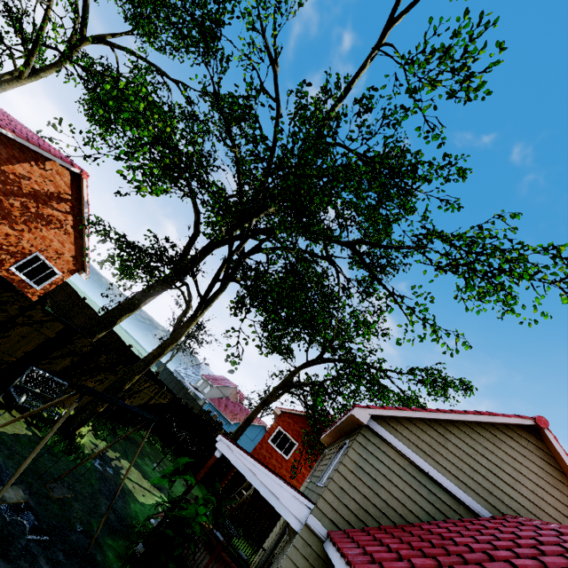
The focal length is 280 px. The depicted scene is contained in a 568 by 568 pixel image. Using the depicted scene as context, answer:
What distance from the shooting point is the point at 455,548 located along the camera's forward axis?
4.97m

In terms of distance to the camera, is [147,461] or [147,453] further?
[147,453]

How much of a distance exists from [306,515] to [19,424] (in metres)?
7.90

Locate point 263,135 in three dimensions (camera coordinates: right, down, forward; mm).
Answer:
(-409, -2914, 5566)

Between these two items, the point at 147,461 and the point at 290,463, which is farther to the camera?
the point at 290,463

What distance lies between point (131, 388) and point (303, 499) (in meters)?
9.32

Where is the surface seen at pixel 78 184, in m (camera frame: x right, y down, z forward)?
(-10.50, -5.10, 14.52)

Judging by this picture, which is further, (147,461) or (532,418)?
(147,461)

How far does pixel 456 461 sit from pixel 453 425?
3.08 feet

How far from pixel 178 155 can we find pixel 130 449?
42.1 feet

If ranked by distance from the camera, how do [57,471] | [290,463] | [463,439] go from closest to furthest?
[57,471] < [463,439] < [290,463]

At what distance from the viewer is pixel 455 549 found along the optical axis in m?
4.94

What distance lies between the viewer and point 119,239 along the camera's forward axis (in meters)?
10.2

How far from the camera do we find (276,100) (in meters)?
16.8

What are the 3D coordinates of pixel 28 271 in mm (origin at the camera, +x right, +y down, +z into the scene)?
(-13406, -676, 14922)

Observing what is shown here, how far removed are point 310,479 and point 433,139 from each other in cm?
1495

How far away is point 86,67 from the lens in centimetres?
2120

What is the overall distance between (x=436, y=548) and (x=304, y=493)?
7386mm

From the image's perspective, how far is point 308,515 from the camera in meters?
7.49

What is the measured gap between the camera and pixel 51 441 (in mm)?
7906

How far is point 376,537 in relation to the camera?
20.4 ft

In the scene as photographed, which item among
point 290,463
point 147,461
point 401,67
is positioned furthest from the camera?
point 290,463

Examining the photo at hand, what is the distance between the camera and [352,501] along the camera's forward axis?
7621 millimetres
